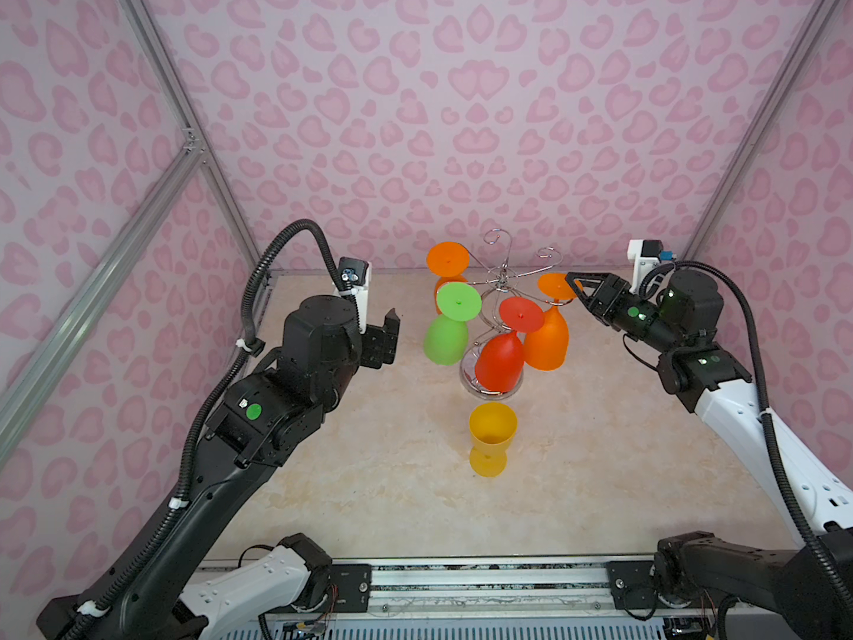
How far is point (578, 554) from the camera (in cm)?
79.5
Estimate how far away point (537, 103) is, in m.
0.923
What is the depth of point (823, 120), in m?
0.810
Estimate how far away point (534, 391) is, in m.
0.996
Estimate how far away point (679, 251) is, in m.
1.224
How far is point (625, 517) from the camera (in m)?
0.824
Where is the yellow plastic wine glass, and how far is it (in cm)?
(494, 424), 82.0 cm
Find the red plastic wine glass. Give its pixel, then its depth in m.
(500, 358), 0.765 m
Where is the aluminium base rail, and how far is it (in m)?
(355, 597), 0.738 m
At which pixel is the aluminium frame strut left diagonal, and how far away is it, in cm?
(9, 421), 52.6 cm
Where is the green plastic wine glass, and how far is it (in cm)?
(445, 336), 79.4 cm
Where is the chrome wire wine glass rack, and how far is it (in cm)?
(502, 284), 77.4 cm
